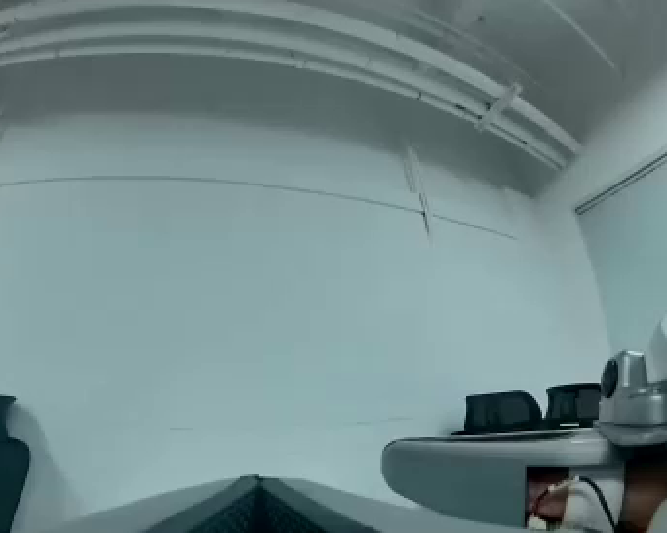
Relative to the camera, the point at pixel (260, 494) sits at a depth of 0.080 m.
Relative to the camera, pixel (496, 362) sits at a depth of 1.500 m.
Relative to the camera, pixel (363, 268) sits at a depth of 1.406 m.
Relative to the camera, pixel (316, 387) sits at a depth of 1.068 m.
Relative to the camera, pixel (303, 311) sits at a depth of 1.190 m.
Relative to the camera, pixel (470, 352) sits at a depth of 1.452 m.
